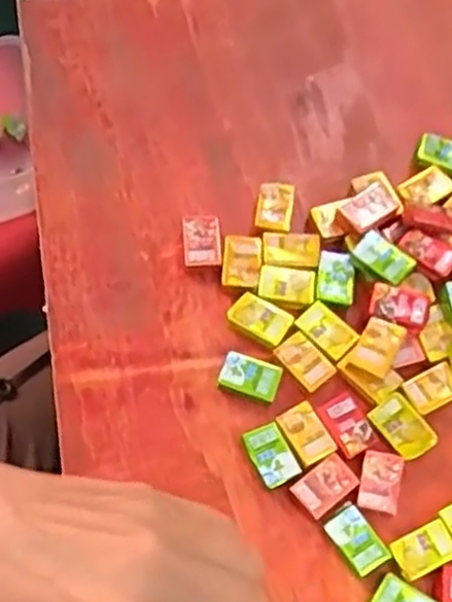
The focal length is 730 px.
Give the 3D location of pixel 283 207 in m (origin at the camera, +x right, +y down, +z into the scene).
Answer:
(0.026, -0.042, 0.354)

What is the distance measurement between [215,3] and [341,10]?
0.219 ft

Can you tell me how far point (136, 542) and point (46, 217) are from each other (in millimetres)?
184

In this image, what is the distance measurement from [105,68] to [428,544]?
0.276 meters

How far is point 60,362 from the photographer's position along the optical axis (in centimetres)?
32.0

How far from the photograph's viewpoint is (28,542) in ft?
0.722

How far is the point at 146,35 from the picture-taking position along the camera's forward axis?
0.403 m

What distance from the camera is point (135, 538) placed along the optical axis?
0.717ft

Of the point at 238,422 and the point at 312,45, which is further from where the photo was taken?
the point at 312,45

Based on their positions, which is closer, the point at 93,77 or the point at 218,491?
the point at 218,491

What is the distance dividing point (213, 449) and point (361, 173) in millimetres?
156

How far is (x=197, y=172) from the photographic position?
1.193ft

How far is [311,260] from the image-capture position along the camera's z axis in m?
0.344

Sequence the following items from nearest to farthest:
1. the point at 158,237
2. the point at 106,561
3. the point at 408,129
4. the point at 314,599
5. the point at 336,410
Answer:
the point at 106,561
the point at 314,599
the point at 336,410
the point at 158,237
the point at 408,129

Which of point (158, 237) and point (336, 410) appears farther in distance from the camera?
point (158, 237)

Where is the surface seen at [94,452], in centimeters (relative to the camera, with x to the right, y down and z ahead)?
(-5.7, 6.5, 30.4)

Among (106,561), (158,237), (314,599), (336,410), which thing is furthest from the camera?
(158,237)

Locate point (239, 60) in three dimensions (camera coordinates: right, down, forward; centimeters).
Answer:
(0.6, -12.2, 40.1)

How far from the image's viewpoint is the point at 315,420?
1.018 feet

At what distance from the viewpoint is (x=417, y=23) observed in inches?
16.57

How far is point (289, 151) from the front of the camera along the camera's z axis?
1.245ft

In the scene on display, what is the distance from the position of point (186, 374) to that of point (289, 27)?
203mm

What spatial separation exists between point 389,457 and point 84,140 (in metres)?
0.210
